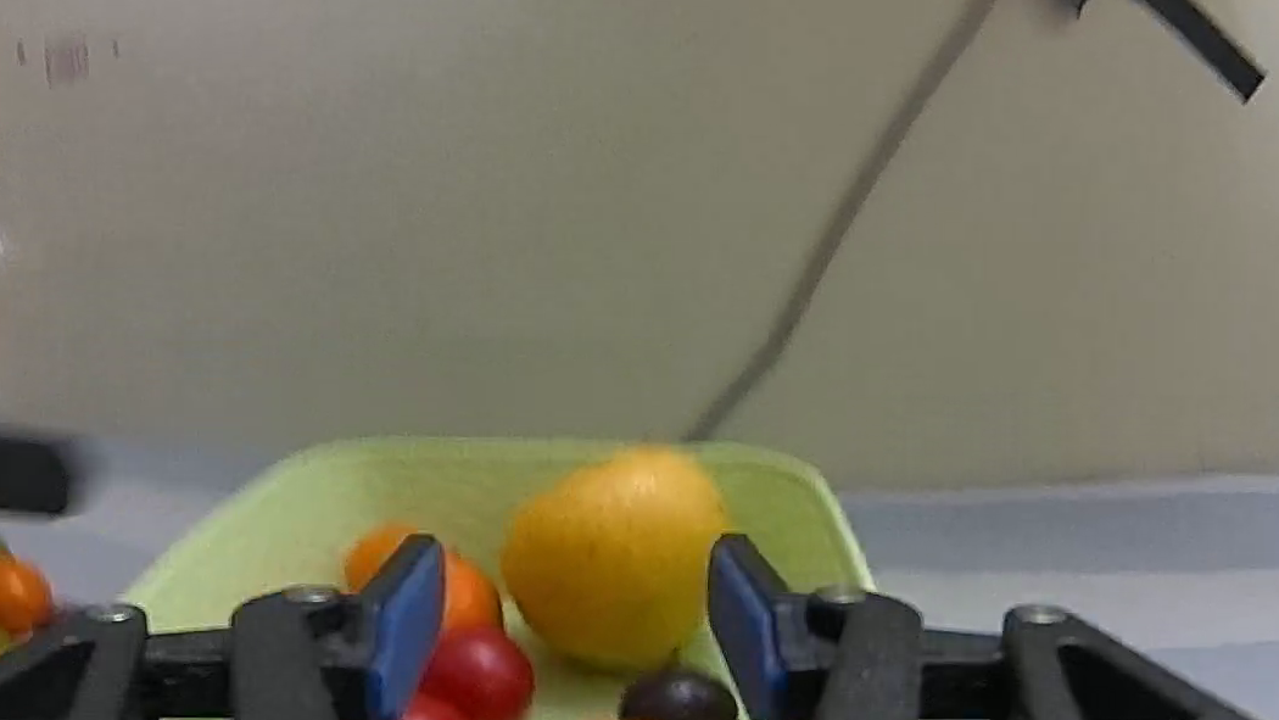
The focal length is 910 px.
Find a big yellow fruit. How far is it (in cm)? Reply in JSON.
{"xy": [613, 571], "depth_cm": 23.0}
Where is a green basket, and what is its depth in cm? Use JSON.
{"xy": [302, 498], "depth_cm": 28.1}
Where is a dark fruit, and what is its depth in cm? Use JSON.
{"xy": [680, 705], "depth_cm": 20.2}
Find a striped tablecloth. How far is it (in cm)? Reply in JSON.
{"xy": [1143, 571], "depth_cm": 28.4}
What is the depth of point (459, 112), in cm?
39.9
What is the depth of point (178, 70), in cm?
42.6
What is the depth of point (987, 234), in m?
0.359
